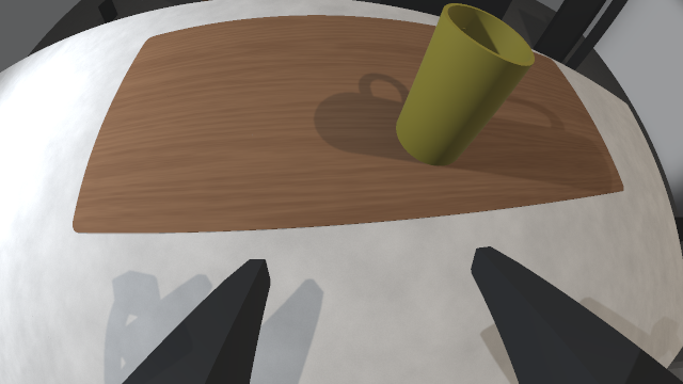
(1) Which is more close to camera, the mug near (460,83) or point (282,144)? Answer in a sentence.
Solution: In the depth comparison of the mug near (460,83) and point (282,144), the closer one is the mug near (460,83).
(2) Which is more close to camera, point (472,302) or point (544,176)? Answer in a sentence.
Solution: In the depth comparison of point (472,302) and point (544,176), the closer one is point (472,302).
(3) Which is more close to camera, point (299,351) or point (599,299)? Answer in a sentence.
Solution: In the depth comparison of point (299,351) and point (599,299), the closer one is point (299,351).
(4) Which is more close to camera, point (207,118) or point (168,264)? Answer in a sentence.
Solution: In the depth comparison of point (207,118) and point (168,264), the closer one is point (168,264).
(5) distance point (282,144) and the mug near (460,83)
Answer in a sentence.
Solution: The distance of point (282,144) from the mug near (460,83) is about 0.140 m.
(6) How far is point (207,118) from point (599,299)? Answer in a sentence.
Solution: As the crow flies, point (207,118) to point (599,299) is 0.439 m.
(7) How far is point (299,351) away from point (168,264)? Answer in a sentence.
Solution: The distance separating point (299,351) and point (168,264) is roughly 0.110 m.
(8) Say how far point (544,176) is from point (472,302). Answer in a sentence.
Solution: Taking depth into account, point (544,176) and point (472,302) are 0.166 m apart.
